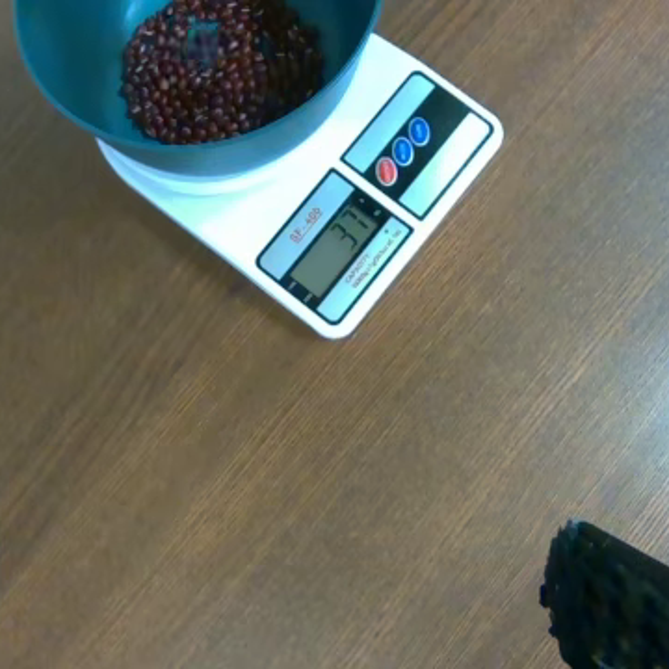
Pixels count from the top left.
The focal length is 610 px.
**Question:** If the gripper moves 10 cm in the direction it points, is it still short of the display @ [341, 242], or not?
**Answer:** yes

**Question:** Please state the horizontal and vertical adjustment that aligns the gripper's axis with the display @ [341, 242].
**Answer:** 33 mm right, then 24 mm down

